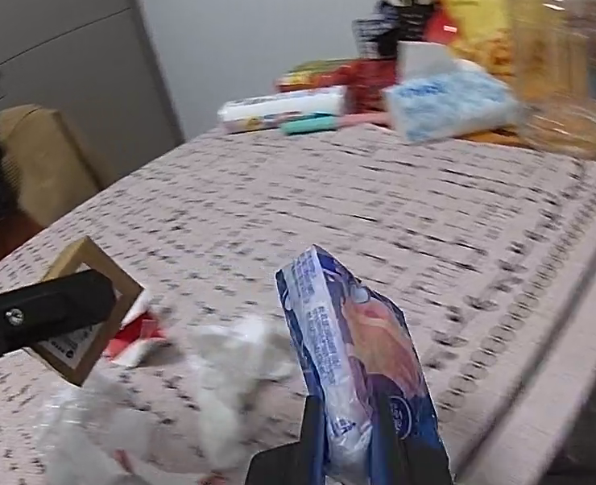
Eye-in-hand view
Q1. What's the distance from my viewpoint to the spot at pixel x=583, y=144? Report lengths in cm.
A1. About 44.1 cm

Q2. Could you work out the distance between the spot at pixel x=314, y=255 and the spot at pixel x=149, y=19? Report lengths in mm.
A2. About 1998 mm

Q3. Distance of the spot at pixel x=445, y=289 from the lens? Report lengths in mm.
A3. About 329 mm

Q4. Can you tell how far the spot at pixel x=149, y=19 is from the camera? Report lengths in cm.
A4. About 181.5 cm

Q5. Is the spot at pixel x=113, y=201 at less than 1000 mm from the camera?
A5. Yes

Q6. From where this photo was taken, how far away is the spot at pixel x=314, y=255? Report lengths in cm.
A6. About 15.2 cm

